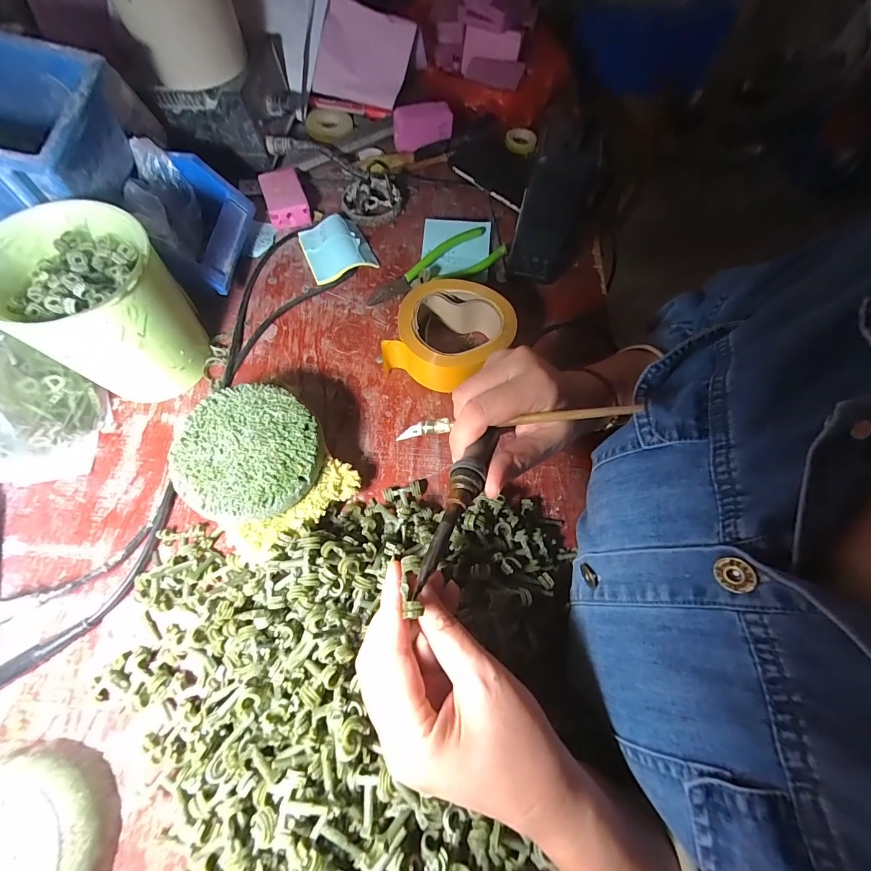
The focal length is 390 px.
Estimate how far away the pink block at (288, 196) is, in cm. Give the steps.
Edges: (277, 170), (294, 230)
True size parallel to the image plane ≈ 7.3 cm
Size in the image = √((294 − 277)² + (230 − 170)²) = 62 px
Depth = focal length × true size ÷ size in the image = 390 × 7.3 ÷ 62 = 45.9 cm
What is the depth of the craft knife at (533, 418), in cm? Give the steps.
Edges: (403, 431), (641, 405)
True size parallel to the image plane ≈ 15.6 cm
Size in the image = √((641 − 403)² + (431 − 405)²) = 239 px
Depth = focal length × true size ÷ size in the image = 390 × 15.6 ÷ 239 = 25.5 cm
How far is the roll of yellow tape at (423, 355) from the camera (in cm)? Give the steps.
Edges: (478, 283), (427, 389)
True size parallel to the image plane ≈ 11.4 cm
Size in the image = √((478 − 427)² + (389 − 283)²) = 118 px
Depth = focal length × true size ÷ size in the image = 390 × 11.4 ÷ 118 = 37.7 cm
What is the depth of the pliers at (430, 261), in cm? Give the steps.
Edges: (370, 306), (502, 245)
True size parallel to the image plane ≈ 15.7 cm
Size in the image = √((502 − 370)² + (306 − 245)²) = 145 px
Depth = focal length × true size ÷ size in the image = 390 × 15.7 ÷ 145 = 42.2 cm
